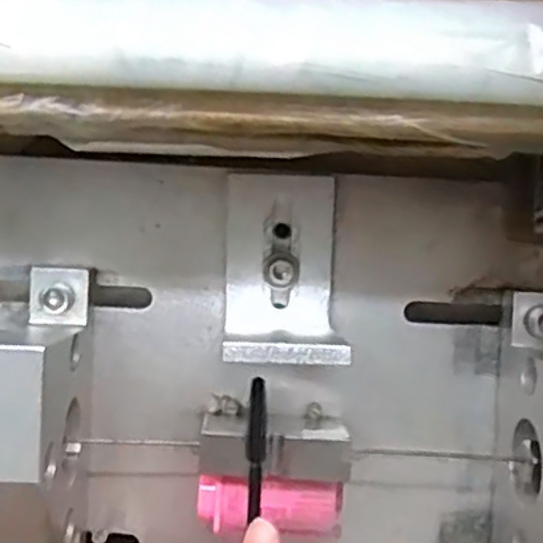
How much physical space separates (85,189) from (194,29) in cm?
10.6

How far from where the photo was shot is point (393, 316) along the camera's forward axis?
0.281 meters

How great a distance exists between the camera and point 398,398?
0.281 metres

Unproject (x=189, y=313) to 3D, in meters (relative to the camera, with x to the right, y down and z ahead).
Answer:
(-0.030, 0.015, 0.277)

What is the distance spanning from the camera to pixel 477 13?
191mm

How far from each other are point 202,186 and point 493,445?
0.140 metres

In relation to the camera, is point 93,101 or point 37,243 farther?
point 37,243

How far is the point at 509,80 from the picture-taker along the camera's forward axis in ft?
0.619

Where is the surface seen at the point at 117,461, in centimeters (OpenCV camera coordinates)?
(-5.5, 6.8, 27.8)

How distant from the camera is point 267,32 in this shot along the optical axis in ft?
0.617

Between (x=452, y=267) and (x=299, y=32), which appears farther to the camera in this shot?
(x=452, y=267)

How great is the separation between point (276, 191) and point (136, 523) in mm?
130

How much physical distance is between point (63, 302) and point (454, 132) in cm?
14.1

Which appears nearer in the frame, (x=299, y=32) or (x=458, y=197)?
(x=299, y=32)

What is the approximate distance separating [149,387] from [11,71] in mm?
128

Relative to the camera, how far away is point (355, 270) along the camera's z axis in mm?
280

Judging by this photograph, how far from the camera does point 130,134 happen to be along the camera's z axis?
20.3cm

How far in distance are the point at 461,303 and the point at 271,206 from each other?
77 mm

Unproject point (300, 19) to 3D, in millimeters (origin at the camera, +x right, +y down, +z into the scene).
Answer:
(7, -63, 190)

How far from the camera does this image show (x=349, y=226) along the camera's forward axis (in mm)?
279

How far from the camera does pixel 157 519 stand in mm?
282
